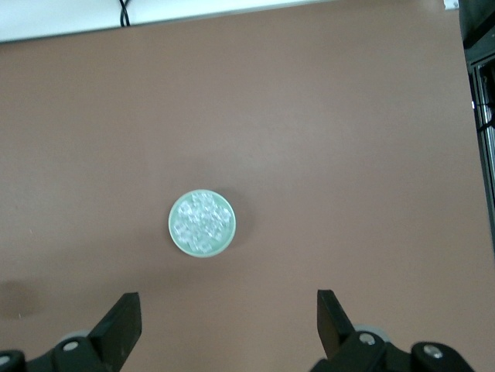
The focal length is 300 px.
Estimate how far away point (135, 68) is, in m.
0.64
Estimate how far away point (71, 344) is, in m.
0.10
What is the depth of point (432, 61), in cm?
69.0
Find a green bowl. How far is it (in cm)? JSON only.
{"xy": [202, 217], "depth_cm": 62.5}
